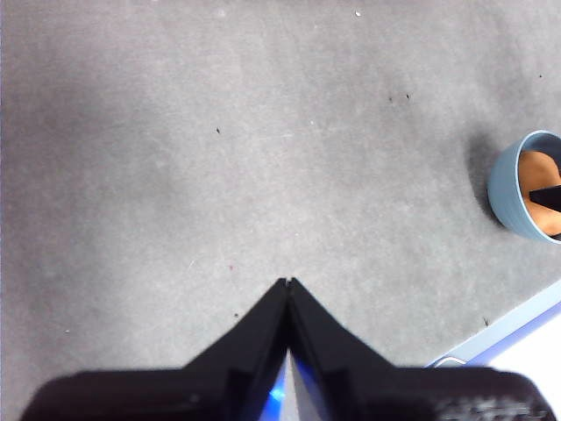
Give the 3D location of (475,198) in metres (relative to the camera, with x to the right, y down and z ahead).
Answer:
(0.208, -0.014, 0.441)

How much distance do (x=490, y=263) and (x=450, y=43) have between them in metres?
0.26

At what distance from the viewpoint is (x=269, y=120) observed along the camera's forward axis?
34.7 cm

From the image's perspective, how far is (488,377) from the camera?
0.180ft

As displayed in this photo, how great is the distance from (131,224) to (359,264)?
0.20m

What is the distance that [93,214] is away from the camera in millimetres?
276

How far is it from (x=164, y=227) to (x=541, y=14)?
595 mm

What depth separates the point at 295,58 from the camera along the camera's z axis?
370 millimetres

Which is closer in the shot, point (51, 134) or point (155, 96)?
point (51, 134)

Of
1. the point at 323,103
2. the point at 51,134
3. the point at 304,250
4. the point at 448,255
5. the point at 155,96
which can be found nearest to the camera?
the point at 51,134

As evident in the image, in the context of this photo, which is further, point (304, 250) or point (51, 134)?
point (304, 250)

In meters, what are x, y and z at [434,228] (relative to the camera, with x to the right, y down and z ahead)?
(0.150, 0.018, 0.407)

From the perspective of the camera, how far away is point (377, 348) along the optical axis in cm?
35.4

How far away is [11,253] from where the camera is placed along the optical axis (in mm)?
252

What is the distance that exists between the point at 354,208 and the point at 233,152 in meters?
0.12

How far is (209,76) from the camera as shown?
0.33 m

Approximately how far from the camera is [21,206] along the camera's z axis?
259 millimetres

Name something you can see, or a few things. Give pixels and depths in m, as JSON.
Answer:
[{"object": "bowl", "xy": [508, 189], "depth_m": 0.399}]
